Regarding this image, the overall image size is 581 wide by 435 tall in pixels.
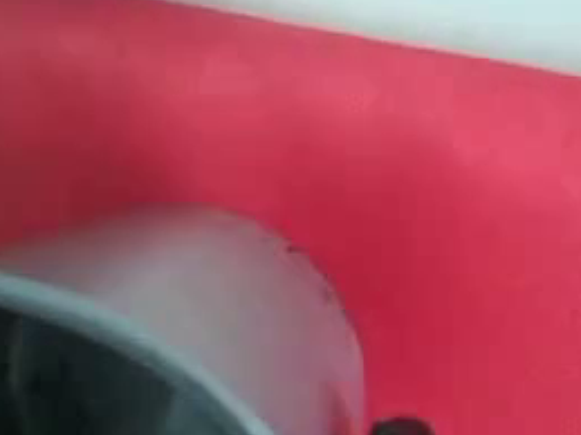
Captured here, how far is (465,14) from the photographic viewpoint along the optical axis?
18.7 cm

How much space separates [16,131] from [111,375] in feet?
0.16

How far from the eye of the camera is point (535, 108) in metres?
0.17

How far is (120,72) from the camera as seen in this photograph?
18.3 centimetres

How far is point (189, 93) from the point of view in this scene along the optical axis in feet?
0.59

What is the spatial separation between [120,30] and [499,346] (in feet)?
0.26

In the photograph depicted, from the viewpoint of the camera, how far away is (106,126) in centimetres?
18.7

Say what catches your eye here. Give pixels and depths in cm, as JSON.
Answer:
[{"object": "cup", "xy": [102, 375], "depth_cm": 17.1}]

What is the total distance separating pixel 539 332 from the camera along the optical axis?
17.7 centimetres

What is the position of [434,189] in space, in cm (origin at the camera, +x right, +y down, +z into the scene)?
(2.3, -0.4, 17.5)

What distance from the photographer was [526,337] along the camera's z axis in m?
0.18

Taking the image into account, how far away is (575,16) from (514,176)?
3.2cm

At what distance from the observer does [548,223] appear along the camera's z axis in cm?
17.2

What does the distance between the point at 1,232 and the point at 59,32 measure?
0.04 meters

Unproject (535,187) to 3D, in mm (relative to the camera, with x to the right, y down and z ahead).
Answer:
(38, -5, 171)
